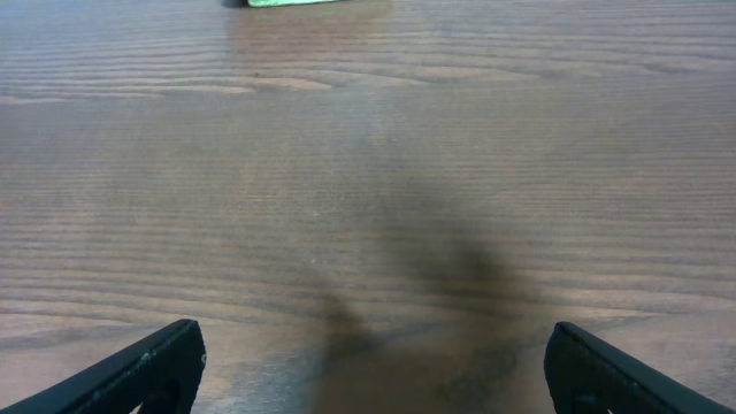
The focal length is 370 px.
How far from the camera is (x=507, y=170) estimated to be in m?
0.235

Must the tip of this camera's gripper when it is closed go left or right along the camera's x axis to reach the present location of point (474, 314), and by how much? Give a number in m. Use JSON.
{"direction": "right", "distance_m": 0.053}

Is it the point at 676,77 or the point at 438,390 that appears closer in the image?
the point at 438,390

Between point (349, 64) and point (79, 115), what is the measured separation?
8.40 inches

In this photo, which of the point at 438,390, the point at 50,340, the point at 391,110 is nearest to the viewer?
the point at 438,390

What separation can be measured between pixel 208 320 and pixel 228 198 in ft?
0.253

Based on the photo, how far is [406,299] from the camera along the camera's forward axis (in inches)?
7.69

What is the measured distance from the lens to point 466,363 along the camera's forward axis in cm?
17.7

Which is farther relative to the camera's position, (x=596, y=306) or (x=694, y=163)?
(x=694, y=163)

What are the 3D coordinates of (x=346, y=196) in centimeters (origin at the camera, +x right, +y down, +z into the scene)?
(-1.5, -0.7, 23.2)

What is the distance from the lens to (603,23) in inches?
12.23

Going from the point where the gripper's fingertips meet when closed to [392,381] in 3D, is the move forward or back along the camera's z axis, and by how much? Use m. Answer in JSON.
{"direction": "forward", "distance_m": 0.079}

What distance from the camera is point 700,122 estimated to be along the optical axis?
0.247 metres

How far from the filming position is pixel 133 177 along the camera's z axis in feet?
0.821

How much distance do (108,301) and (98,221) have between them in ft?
0.193

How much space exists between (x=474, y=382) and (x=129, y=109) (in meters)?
0.305

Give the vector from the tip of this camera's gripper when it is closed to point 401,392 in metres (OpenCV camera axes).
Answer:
(0.015, 0.052, 0.077)

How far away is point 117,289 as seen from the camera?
0.208 meters

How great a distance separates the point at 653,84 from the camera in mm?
269

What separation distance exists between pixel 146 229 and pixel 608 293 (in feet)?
0.867

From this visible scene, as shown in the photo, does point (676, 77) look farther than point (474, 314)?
Yes

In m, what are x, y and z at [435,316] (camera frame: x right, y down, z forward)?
(0.032, 0.055, 0.189)

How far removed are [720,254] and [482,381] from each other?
148 mm

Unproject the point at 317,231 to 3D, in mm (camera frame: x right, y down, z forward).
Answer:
(-31, 14, 220)

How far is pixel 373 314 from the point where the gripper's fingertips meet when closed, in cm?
9.9

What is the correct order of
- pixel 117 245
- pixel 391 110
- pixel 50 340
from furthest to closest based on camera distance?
1. pixel 391 110
2. pixel 117 245
3. pixel 50 340

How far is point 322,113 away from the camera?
0.272 meters
